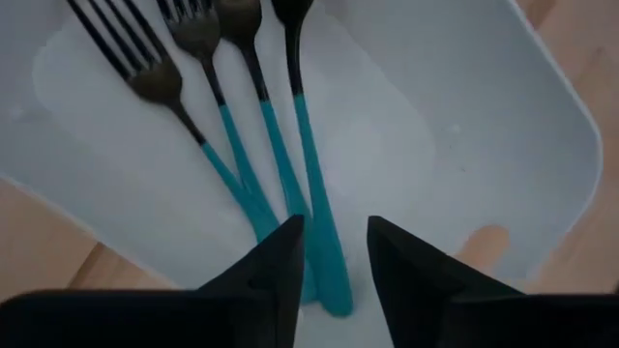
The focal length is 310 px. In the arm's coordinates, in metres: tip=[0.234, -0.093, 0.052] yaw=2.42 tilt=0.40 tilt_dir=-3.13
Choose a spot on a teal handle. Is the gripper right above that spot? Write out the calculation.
Teal handle: at (250, 183)
Spot straight below the gripper: (298, 204)
Error right in the image ≈ -0.025 m
Error up in the image ≈ 0.013 m
Image right, in the arm's axes = (cos(yaw), sin(yaw)) = (cos(2.42), sin(2.42)) = (-0.751, 0.661)
Image up, in the arm's axes = (-sin(yaw), cos(yaw)) = (-0.661, -0.751)
Move = error right × image right + error up × image up = -0.025 × (-0.751, 0.661) + 0.013 × (-0.661, -0.751) = (0.010, -0.026) m
Target = tip + move = (0.234, -0.093) + (0.010, -0.026) = (0.244, -0.119) m
Distance to move = √(0.010² + (-0.026)²) = 0.028 m
Lined up (within 0.02 m)? 0.028 ≥ 0.02, so no
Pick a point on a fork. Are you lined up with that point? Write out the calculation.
Fork: at (151, 75)
Spot straight below the gripper: (298, 204)
Error right in the image ≈ -0.067 m
Error up in the image ≈ 0.061 m
Image right, in the arm's axes = (cos(yaw), sin(yaw)) = (cos(2.42), sin(2.42)) = (-0.751, 0.661)
Image up, in the arm's axes = (-sin(yaw), cos(yaw)) = (-0.661, -0.751)
Move = error right × image right + error up × image up = -0.067 × (-0.751, 0.661) + 0.061 × (-0.661, -0.751) = (0.010, -0.090) m
Target = tip + move = (0.234, -0.093) + (0.010, -0.090) = (0.244, -0.183) m
Distance to move = √(0.010² + (-0.090)²) = 0.091 m
Lined up (within 0.02 m)? 0.091 ≥ 0.02, so no
